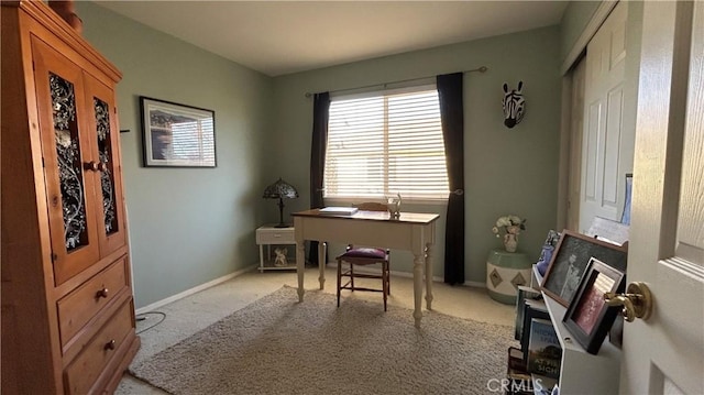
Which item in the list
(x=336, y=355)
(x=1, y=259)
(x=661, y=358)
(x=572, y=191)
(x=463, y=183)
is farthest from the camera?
(x=463, y=183)

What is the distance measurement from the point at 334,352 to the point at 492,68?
294 centimetres

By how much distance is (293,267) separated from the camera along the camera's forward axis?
3861mm

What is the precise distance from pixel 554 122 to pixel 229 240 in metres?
3.64

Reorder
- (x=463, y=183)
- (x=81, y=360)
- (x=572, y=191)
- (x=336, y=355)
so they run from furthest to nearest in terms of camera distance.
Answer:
(x=463, y=183), (x=572, y=191), (x=336, y=355), (x=81, y=360)

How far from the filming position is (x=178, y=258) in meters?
3.06

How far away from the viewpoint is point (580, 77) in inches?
98.3

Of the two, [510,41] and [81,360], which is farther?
[510,41]

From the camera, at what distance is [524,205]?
304 centimetres

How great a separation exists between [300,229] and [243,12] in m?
1.87

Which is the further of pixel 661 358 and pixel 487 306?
pixel 487 306

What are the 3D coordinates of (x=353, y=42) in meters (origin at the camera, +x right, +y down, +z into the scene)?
(0.02, -1.58, 3.14)

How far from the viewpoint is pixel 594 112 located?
6.68ft

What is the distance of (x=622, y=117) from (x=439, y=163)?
187 centimetres

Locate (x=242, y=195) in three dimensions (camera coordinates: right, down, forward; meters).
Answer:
(-1.37, -0.03, 3.85)

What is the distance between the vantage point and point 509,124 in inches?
116

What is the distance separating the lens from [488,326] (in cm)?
239

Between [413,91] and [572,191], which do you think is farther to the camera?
[413,91]

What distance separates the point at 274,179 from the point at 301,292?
1921 mm

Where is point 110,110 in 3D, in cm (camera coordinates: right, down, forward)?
(-150, -54, 191)

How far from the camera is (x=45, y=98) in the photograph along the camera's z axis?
1261mm

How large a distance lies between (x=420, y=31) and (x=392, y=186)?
5.32 ft

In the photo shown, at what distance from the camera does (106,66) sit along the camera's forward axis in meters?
1.83
